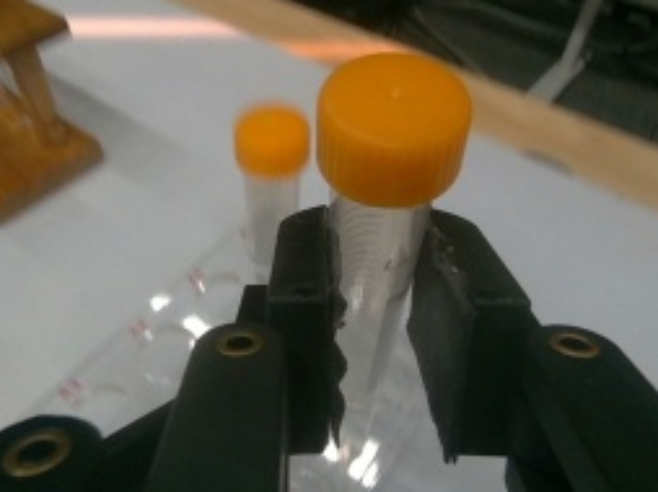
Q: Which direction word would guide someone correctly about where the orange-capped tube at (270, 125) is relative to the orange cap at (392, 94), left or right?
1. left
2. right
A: 1
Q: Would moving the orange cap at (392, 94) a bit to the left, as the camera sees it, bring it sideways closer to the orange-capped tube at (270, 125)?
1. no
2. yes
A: 2
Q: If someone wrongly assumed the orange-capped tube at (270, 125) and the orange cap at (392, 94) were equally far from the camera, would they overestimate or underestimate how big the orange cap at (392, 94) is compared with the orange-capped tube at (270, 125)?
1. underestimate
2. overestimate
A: 2
